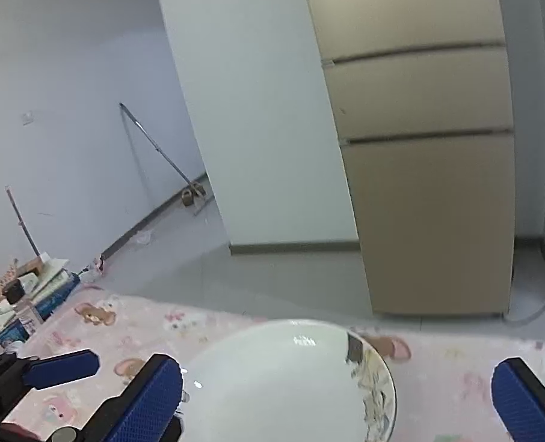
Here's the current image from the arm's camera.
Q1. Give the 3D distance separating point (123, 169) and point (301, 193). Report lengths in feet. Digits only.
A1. 6.0

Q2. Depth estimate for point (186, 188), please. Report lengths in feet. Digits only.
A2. 11.4

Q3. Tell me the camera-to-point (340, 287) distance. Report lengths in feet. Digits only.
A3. 5.4

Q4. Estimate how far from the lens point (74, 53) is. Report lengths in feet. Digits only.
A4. 8.0

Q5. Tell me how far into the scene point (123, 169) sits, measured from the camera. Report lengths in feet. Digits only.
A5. 9.8

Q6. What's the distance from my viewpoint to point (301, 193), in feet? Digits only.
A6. 6.1

